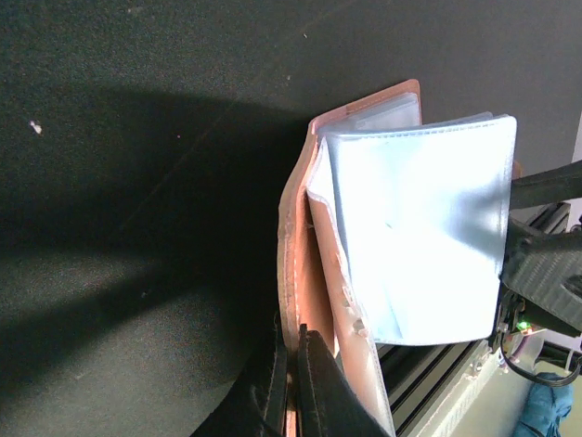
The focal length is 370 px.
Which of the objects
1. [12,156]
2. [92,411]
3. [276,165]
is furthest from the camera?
[276,165]

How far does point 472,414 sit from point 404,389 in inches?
8.46

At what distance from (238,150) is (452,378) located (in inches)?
11.99

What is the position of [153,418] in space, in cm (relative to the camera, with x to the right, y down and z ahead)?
(-4.3, 6.3, 11.2)

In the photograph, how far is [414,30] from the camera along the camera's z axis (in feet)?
0.57

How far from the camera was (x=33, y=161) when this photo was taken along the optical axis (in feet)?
0.26

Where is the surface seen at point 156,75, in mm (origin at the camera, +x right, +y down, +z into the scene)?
(-35, -37, 93)

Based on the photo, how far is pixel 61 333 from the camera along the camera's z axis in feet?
0.29

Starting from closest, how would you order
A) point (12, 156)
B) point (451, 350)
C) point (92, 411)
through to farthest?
point (12, 156) < point (92, 411) < point (451, 350)

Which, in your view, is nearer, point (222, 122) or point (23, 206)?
point (23, 206)

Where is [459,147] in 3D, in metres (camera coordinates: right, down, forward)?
(0.052, -0.022, 0.114)

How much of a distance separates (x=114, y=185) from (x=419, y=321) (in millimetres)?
120

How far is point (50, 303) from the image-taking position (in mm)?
86

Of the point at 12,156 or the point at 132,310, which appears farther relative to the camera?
the point at 132,310

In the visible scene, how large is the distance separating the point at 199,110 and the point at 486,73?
227 mm

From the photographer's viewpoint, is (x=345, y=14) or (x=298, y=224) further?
(x=345, y=14)

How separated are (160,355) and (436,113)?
187 mm

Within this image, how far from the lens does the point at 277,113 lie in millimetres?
124

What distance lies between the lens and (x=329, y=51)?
0.14 m

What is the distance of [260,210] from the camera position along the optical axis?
0.13 metres

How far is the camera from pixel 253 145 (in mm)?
120

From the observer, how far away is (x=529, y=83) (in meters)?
0.32

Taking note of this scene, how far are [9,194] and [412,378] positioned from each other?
0.854ft
